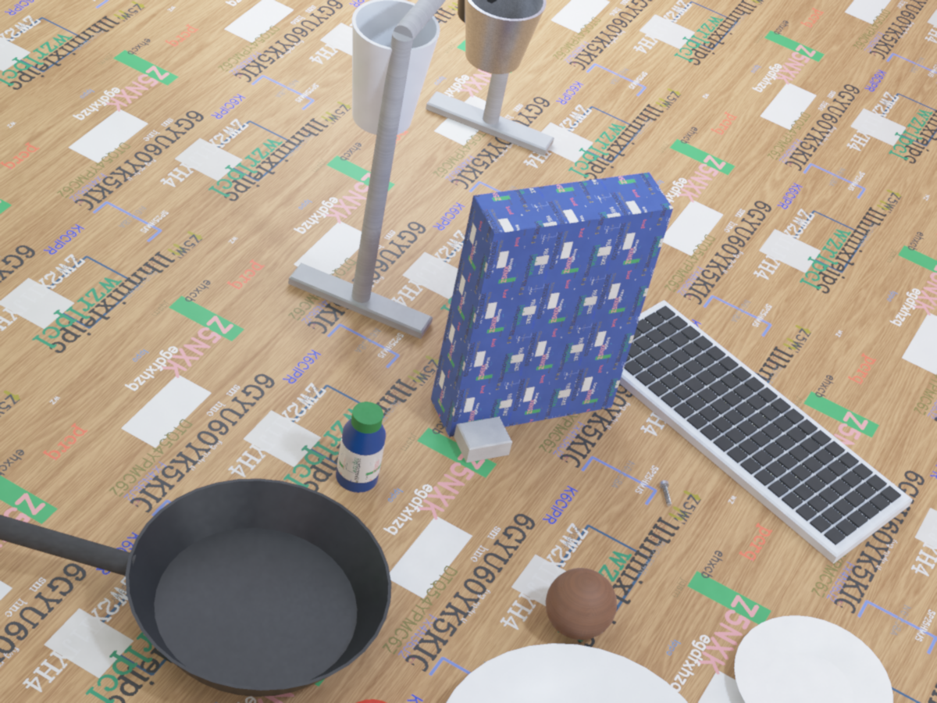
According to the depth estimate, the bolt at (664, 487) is 6 feet from the camera.
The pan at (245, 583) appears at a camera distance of 6 feet.
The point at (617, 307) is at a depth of 6 feet.
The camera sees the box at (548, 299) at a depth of 6 feet.
